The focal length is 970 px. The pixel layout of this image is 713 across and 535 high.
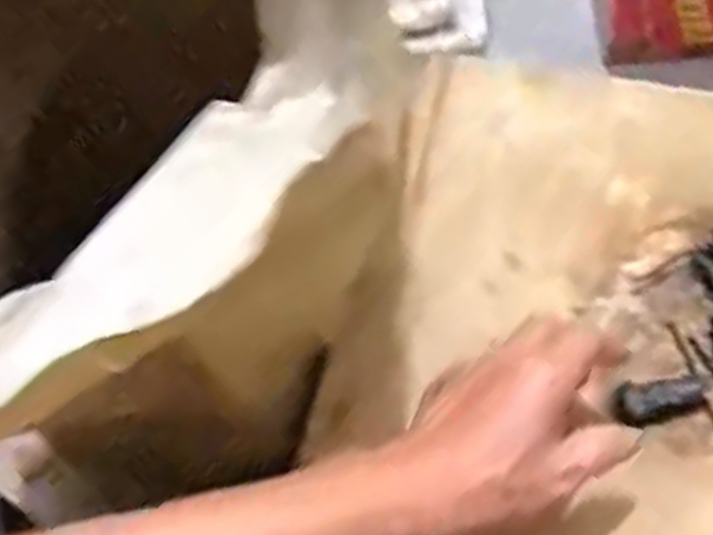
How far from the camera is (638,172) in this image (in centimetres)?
58.0

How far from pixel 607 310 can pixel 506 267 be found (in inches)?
2.45

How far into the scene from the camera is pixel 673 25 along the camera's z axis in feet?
3.15

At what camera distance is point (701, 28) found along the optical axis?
0.96 m

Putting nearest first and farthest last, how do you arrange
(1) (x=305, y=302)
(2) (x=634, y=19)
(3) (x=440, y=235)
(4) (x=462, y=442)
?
(4) (x=462, y=442), (1) (x=305, y=302), (3) (x=440, y=235), (2) (x=634, y=19)

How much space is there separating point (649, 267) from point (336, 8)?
1.352 ft

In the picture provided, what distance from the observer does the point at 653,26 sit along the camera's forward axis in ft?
3.16

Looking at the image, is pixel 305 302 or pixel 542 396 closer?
pixel 542 396

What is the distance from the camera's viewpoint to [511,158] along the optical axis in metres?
0.59

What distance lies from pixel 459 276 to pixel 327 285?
8.7 centimetres

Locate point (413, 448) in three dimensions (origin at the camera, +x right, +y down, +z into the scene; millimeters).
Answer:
(24, 75, 408)

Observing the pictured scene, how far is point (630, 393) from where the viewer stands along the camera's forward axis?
49.8cm

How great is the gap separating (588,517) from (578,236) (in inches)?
6.39

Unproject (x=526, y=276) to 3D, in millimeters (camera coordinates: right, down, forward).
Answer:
(97, 5, 552)

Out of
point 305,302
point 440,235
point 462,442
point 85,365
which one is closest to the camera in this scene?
point 85,365

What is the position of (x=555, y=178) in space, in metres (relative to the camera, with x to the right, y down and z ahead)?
(0.121, -0.054, 0.582)

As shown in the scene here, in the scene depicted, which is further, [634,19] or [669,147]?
[634,19]

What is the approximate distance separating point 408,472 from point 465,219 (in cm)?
21.2

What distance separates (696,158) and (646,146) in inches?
1.24

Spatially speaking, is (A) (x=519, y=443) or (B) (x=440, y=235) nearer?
(A) (x=519, y=443)

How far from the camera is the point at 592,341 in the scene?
0.45 meters

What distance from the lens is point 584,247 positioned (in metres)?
0.56

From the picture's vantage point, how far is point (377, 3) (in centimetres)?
85.1
